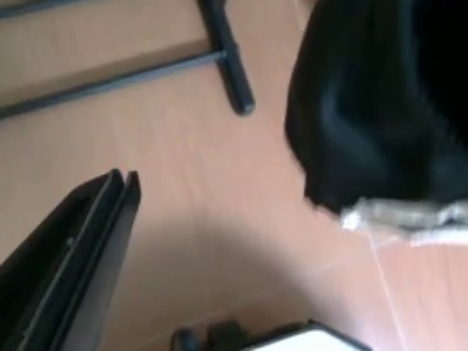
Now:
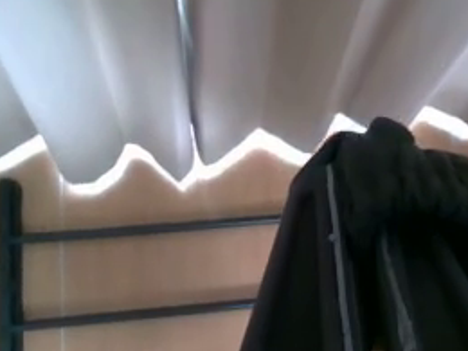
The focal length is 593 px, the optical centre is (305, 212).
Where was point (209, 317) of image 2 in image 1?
[22, 120]
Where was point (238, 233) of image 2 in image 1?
[30, 20]
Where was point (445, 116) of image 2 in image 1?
out of view
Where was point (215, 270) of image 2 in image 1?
[12, 68]
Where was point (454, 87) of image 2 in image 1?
out of view
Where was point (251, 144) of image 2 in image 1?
out of view
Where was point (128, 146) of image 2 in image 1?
out of view
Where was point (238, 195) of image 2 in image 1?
out of view
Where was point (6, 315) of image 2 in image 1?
out of view
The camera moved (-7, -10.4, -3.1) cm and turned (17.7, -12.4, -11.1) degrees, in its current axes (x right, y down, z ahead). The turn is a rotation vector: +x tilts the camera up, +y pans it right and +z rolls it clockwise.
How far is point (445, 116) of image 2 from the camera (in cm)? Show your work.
Match in image 1: out of view, so can't triangulate
Depth by eye ≈ 126.2 cm
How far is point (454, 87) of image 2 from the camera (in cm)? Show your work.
Match in image 1: out of view, so can't triangulate
Depth by eye ≈ 113.8 cm
